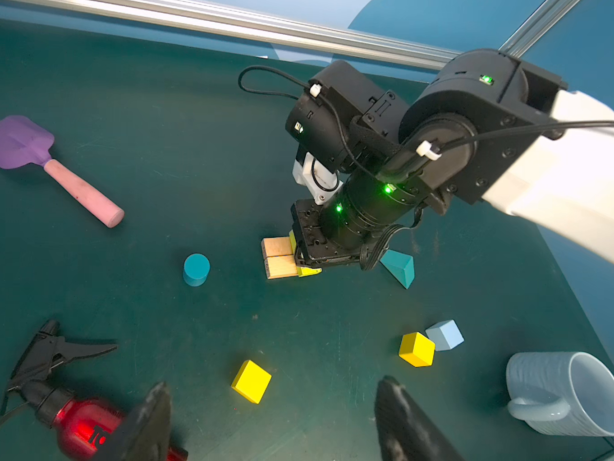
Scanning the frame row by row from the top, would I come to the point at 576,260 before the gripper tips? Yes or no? yes
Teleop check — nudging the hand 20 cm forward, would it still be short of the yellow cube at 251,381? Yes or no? no
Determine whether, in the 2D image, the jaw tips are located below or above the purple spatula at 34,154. below
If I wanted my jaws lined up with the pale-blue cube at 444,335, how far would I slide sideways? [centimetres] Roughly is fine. right 24 cm
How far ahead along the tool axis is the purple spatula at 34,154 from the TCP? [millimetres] ~300 mm
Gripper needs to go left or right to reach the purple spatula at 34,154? left
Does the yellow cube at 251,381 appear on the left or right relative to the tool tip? left
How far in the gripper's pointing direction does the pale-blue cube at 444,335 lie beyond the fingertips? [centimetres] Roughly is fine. ~25 cm
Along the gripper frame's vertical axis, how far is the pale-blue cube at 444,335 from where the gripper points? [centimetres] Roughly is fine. down 24 cm
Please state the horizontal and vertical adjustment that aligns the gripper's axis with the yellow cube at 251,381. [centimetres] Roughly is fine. left 2 cm and down 20 cm
